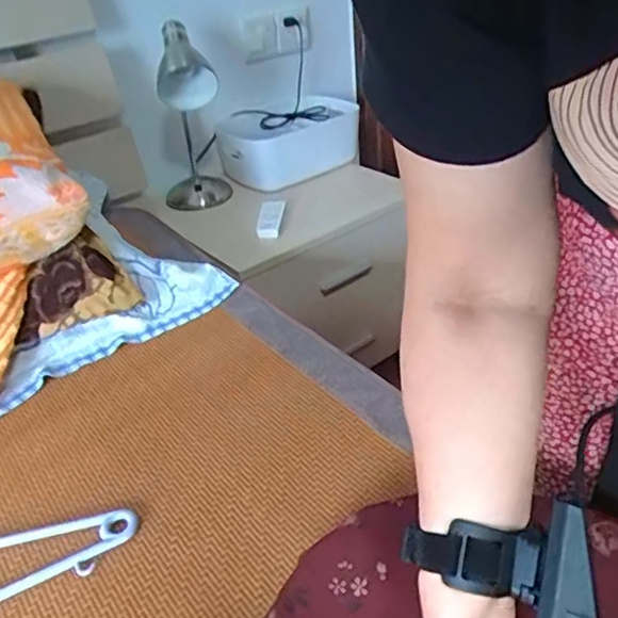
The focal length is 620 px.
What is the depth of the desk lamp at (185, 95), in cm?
121.5
